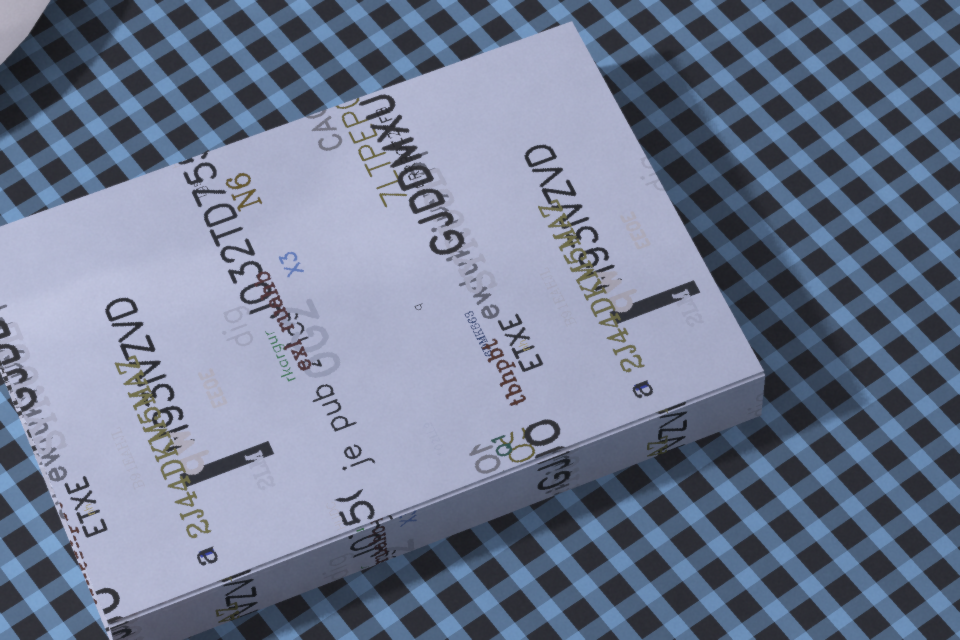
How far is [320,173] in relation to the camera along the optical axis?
945mm

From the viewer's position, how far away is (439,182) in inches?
37.11

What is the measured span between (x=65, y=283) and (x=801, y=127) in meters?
0.221

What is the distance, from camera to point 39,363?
3.001 feet

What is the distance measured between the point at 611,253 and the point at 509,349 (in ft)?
0.138

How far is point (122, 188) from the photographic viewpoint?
94.4cm

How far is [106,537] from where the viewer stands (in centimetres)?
88.6

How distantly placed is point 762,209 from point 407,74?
11.5cm

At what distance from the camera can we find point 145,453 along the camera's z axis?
2.950ft

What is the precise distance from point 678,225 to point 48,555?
0.648 ft

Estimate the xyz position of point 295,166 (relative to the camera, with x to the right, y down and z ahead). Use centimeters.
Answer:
(-5.2, -4.4, 94.7)

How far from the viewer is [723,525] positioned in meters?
0.910

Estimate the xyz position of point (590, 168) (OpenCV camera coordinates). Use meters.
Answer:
(0.031, -0.043, 0.944)

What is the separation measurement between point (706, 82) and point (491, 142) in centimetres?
7.7

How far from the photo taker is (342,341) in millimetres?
916

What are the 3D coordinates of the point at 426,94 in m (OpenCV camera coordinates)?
(-0.015, -0.065, 0.959)

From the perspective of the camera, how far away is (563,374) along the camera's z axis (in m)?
0.909

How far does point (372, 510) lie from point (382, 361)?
4.6 cm
